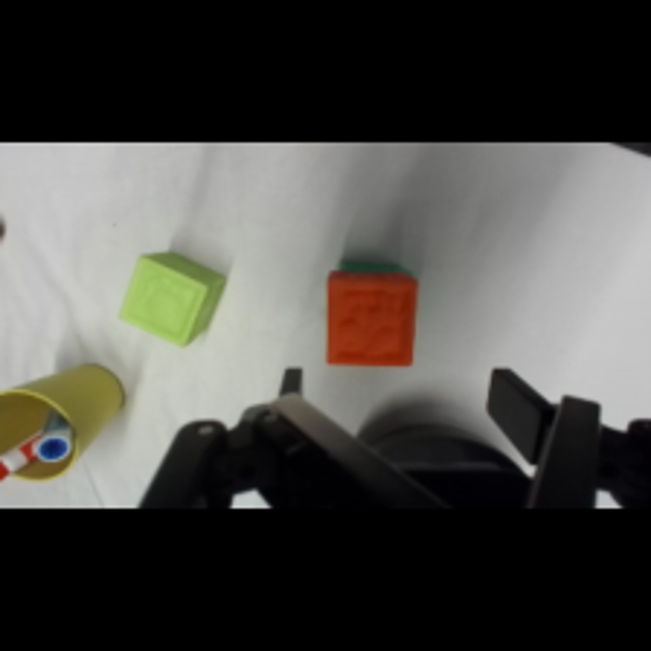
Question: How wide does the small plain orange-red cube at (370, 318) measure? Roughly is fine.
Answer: 2 inches

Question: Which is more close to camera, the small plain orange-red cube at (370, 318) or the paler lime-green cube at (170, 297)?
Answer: The small plain orange-red cube

